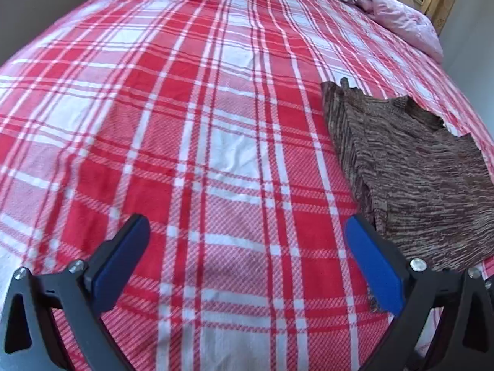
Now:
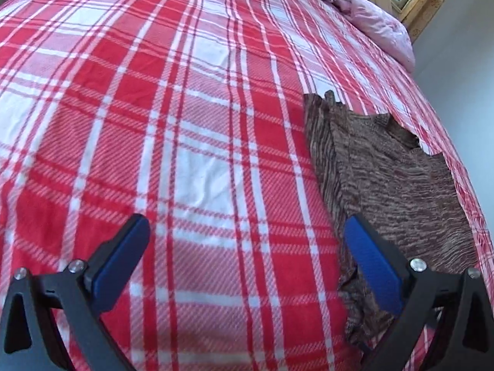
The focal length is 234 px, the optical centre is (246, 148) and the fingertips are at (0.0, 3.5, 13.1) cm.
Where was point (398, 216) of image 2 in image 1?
[419, 186]
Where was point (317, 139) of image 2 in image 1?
[335, 119]
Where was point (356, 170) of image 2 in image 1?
[372, 143]
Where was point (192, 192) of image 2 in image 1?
[224, 160]
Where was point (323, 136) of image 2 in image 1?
[340, 116]
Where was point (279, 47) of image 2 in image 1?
[299, 48]
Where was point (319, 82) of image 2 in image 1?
[338, 74]
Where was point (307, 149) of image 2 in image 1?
[326, 128]
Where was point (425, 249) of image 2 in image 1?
[452, 220]
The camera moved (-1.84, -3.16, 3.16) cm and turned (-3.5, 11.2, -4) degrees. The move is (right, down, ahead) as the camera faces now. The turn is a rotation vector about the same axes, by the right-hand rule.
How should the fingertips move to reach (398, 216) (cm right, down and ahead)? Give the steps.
Same point in image 1: (419, 186)
Lens distortion: too large to triangulate
Depth ≈ 20.2 cm
Right of the camera ≈ 16.1 cm
Down from the camera ≈ 7.1 cm
From the fingertips = (right, down, depth) - fingertips = (16.1, 7.1, 20.2) - (0.0, 3.5, 13.1) = (16.1, 3.6, 7.1) cm
Would the fingertips close on that exact spot? no
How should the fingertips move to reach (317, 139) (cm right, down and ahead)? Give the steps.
Same point in image 1: (335, 119)
Lens distortion: too large to triangulate
Depth ≈ 21.2 cm
Right of the camera ≈ 6.7 cm
Down from the camera ≈ -0.8 cm
From the fingertips = (right, down, depth) - fingertips = (6.7, -0.8, 21.2) - (0.0, 3.5, 13.1) = (6.7, -4.3, 8.1) cm
Would the fingertips close on that exact spot? no
